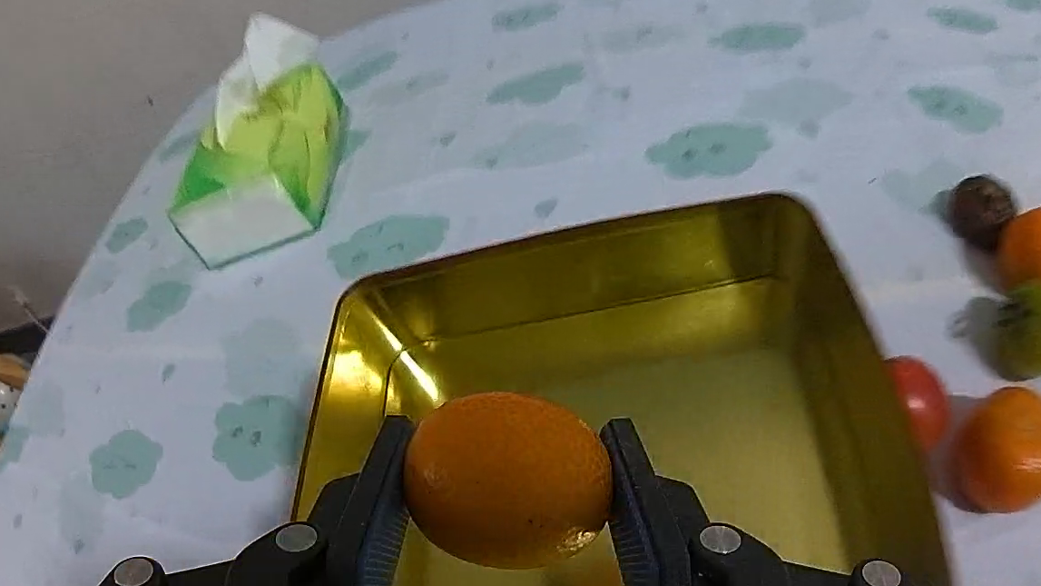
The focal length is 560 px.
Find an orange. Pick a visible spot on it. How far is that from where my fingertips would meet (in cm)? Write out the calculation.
Where the fingertips would meet: at (504, 432), depth ≈ 13.1 cm
Orange: at (505, 476), depth ≈ 8.9 cm
Ahead = object depth − fingertip depth = 8.9 − 13.1 = -4.2 cm
Right of the fingertips ≈ 0.0 cm
Down from the fingertips ≈ -0.3 cm
Distance = √(ahead² + right² + down²) = √((-4.2)² + 0.0² + (-0.3)²) = 4.2 cm
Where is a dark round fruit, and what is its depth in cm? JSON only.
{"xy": [979, 193], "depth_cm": 17.7}
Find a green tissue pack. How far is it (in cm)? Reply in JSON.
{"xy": [258, 177], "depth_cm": 29.6}
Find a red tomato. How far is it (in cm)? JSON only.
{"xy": [918, 386], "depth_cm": 13.9}
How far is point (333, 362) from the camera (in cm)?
18.9
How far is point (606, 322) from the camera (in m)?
0.220
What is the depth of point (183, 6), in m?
0.710
